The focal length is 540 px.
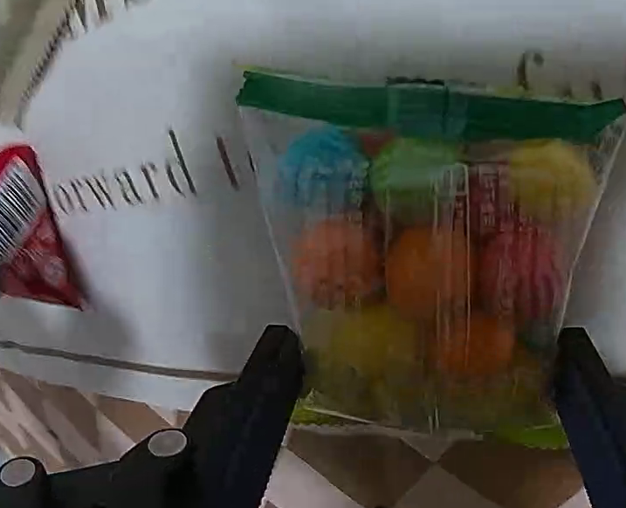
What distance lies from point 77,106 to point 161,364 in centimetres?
9.4

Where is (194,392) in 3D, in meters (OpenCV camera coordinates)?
(-0.045, 0.050, 0.190)

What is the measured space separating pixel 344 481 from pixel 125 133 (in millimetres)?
134

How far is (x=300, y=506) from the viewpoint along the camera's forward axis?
0.203 m

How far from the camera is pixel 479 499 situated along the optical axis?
0.159m

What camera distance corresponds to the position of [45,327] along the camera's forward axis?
22.1 centimetres

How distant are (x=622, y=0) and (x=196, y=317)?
14.4 centimetres

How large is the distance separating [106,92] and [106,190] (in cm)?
3.2

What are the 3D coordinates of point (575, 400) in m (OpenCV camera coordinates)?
(0.047, 0.028, 0.088)

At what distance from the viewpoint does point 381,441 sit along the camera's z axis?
0.161 metres

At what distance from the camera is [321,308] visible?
0.106 m

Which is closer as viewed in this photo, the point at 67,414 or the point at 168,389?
the point at 168,389

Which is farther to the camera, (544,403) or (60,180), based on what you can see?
(60,180)

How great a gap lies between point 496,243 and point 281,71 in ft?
0.192

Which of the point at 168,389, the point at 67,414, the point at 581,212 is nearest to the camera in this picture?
the point at 581,212

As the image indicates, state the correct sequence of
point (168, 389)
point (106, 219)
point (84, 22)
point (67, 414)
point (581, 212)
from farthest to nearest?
1. point (67, 414)
2. point (168, 389)
3. point (106, 219)
4. point (84, 22)
5. point (581, 212)

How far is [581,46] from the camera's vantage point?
0.275 ft

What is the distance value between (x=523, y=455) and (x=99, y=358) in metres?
0.164

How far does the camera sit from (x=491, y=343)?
97 mm

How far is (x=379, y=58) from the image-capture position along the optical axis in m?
0.102

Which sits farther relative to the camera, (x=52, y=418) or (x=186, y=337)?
(x=52, y=418)

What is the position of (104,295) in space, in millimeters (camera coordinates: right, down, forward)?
(-76, 16, 184)

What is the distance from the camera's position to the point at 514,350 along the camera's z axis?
0.321 ft
